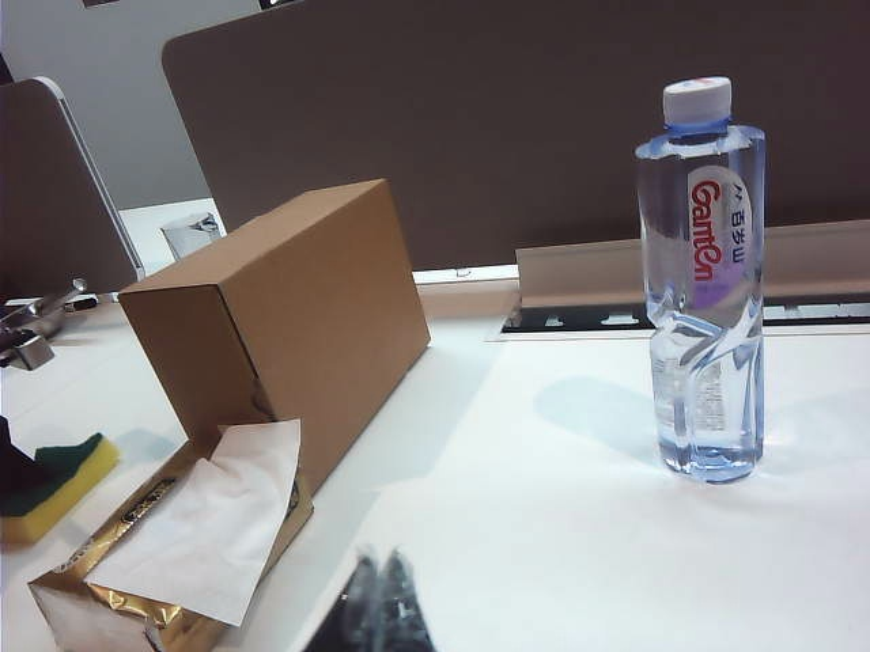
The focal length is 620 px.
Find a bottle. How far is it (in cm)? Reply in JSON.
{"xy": [706, 285], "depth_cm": 32.6}
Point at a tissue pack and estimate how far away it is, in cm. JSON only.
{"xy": [165, 545], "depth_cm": 35.2}
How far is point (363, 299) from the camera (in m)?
0.52
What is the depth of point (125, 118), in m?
2.27
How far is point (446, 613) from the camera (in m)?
0.34
